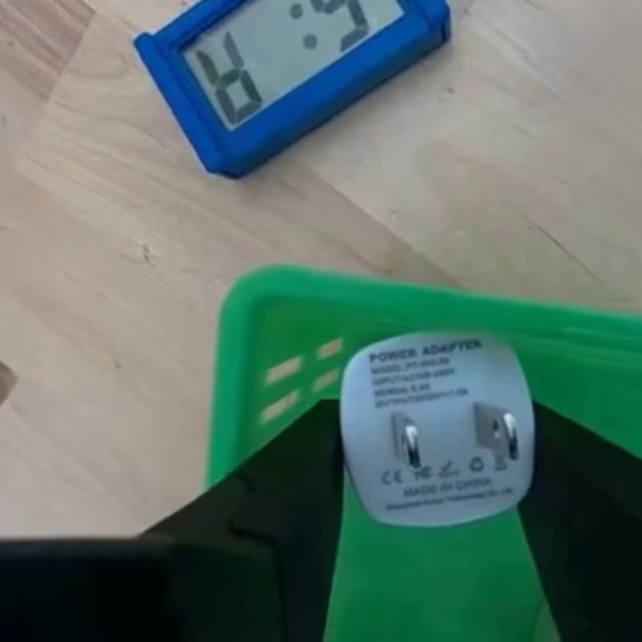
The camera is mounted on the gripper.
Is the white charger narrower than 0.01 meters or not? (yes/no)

No.

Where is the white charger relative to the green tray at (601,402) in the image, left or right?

left

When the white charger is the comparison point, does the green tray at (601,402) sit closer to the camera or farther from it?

farther

